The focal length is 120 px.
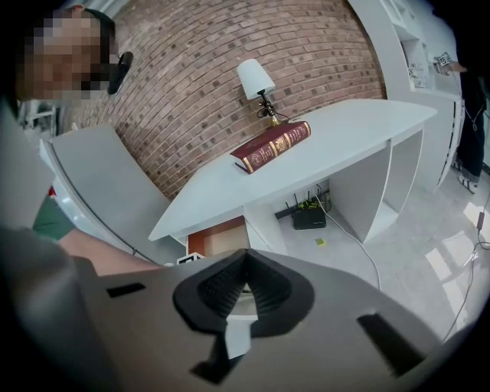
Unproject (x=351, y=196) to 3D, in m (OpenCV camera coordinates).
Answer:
(0.612, 0.023, 0.531)

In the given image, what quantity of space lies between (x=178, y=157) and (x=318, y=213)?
3.768 ft

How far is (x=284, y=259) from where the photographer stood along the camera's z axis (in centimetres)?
8.3

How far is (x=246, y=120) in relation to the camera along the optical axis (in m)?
0.648

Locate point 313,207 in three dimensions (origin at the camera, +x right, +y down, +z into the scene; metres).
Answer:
(0.564, 0.123, 0.885)

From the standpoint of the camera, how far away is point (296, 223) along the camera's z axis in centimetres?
86.7

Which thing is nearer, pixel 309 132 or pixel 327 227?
pixel 309 132

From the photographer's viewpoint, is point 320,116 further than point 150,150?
No

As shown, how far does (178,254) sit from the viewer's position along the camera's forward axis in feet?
2.412

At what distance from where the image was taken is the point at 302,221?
844 mm

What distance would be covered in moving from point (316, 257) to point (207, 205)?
779 mm

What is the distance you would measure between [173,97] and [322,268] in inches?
37.23

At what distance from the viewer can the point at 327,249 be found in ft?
2.094

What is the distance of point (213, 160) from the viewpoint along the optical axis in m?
0.779

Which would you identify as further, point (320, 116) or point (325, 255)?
point (325, 255)

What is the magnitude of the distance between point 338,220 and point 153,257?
4.282 ft

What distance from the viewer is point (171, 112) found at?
583 millimetres

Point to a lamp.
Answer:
(257,80)
